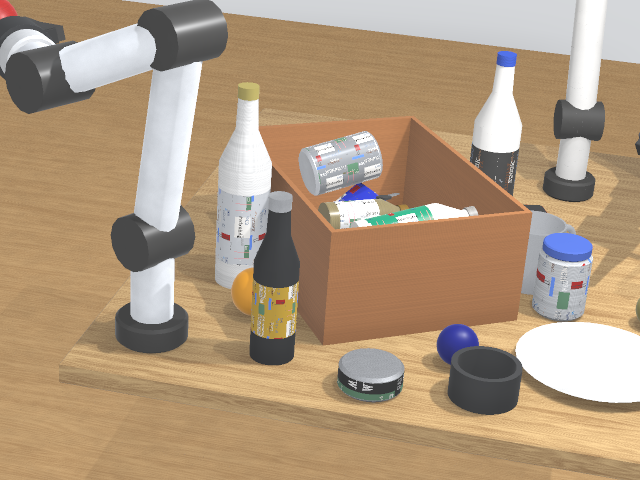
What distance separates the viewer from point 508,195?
6.252 feet

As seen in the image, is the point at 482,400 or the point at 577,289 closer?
the point at 482,400

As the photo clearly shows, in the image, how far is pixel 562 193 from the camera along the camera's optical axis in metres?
2.338

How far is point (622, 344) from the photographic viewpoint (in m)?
1.861

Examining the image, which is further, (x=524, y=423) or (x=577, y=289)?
(x=577, y=289)

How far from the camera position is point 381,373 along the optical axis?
1.695m

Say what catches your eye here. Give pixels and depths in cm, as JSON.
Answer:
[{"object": "can", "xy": [370, 375], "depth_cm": 168.9}]

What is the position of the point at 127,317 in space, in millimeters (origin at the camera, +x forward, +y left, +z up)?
(1786, 257, -104)

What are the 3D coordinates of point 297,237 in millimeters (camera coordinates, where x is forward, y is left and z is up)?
(1878, 32, 4)

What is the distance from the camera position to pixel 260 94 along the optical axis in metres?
5.551

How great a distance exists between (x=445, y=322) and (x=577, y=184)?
56.6 centimetres

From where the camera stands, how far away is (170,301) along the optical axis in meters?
1.777

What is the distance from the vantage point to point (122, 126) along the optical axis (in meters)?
5.104

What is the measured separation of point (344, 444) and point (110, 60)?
1813 mm

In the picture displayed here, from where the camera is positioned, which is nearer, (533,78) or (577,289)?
(577,289)

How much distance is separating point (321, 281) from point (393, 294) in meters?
0.103

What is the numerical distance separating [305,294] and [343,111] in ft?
11.838

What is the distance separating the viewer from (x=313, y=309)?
6.050 ft
